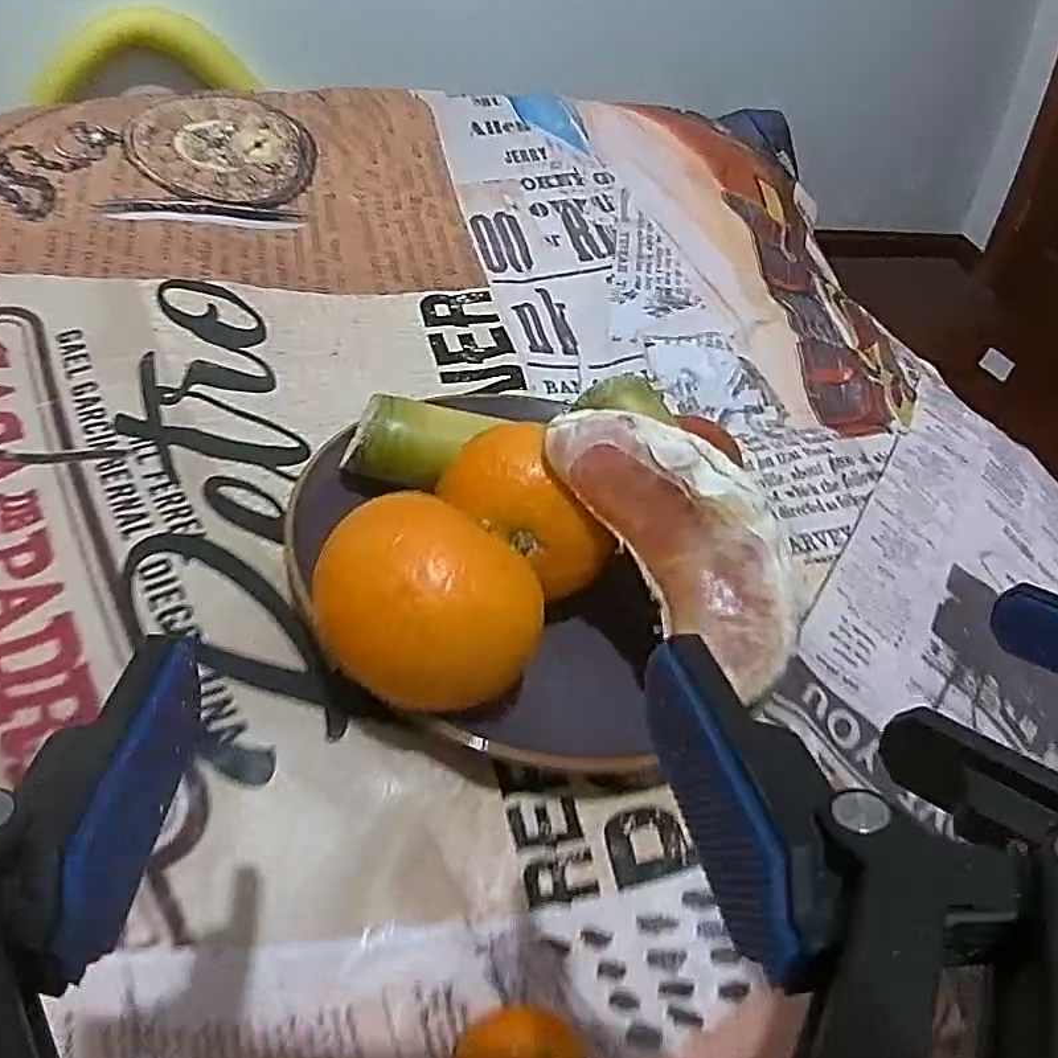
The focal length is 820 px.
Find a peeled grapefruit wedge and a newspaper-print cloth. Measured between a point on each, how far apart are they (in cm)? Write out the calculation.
Peeled grapefruit wedge: at (700, 525), depth ≈ 23.5 cm
Newspaper-print cloth: at (82, 377), depth ≈ 35.9 cm
Offset in the image plane ≈ 25.0 cm
Depth offset = 35.9 - 23.5 = 12.4 cm
Distance = √(offset in the image plane² + depth offset²) = √(25.0² + 12.4²) = 27.9 cm
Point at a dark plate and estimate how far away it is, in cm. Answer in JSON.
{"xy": [574, 710], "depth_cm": 24.7}
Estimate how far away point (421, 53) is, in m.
1.238
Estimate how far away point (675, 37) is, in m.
1.326
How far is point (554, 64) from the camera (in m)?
1.314
